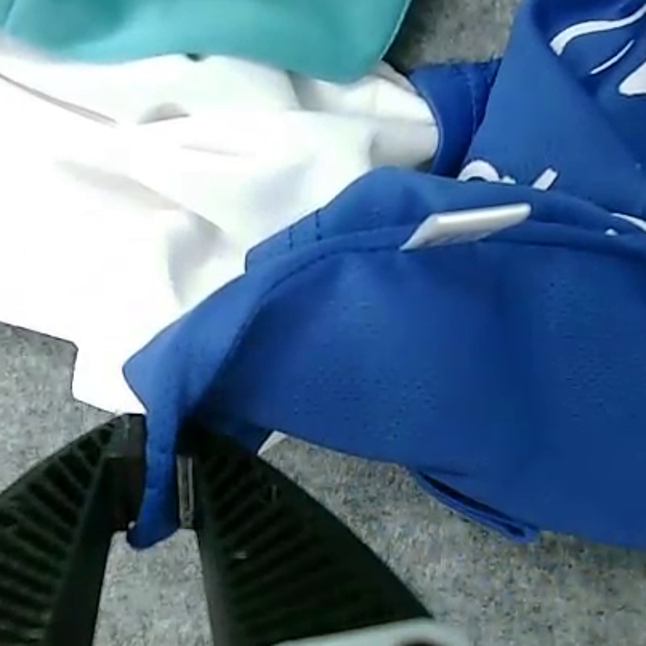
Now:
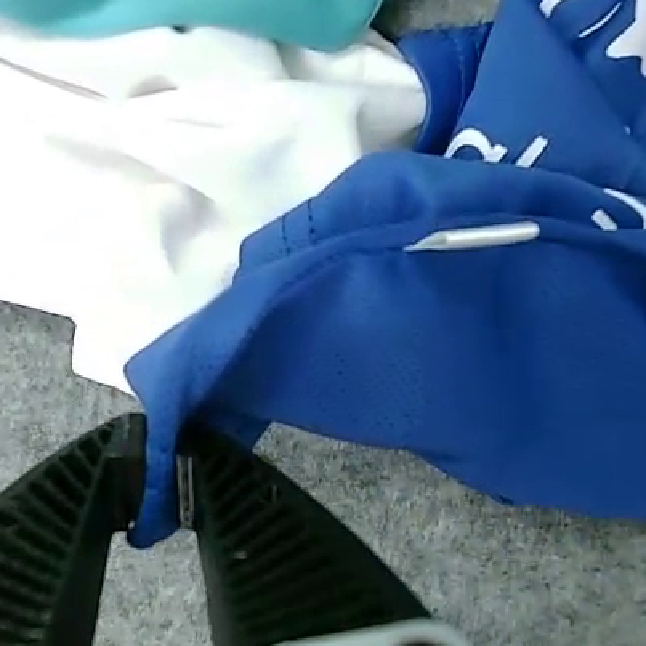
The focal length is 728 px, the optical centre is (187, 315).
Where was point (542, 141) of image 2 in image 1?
[552, 174]
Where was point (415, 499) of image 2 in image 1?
[418, 536]
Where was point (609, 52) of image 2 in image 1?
[622, 88]
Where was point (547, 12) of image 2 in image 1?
[558, 49]
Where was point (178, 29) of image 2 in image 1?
[192, 57]
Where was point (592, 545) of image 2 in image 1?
[596, 588]
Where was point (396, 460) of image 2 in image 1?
[399, 496]
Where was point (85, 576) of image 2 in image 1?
on the gripper
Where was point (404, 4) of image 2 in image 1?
[417, 37]
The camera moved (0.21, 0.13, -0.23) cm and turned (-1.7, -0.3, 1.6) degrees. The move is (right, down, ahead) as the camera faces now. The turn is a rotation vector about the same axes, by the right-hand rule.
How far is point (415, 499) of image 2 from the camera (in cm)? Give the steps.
Same point in image 1: (418, 536)
Lens distortion: small
Without the rotation = (418, 536) rotated by (1.7, 0.3, -1.6) degrees = (426, 506)
Shift in x = 426 - 415 = 11 px
Pixels from centre = 426 - 187 = 239 px
Depth = (focal length · move right - pixels from centre · move ahead) / shift = (728 · 0.21 - 239 · (-0.23)) / 11 = (152.88 - (-54.97)) / 11 = 207.85 / 11 = 18.9 cm
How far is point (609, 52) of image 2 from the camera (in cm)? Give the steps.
Same point in image 1: (622, 88)
Lens distortion: small
Without the rotation = (622, 88) rotated by (1.7, 0.3, -1.6) degrees = (625, 51)
Shift in x = 625 - 609 = 16 px
Pixels from centre = 625 - 187 = 438 px
Depth = (focal length · move right - pixels from centre · move ahead) / shift = (728 · 0.21 - 438 · (-0.23)) / 16 = (152.88 - (-100.74)) / 16 = 253.62 / 16 = 15.9 cm
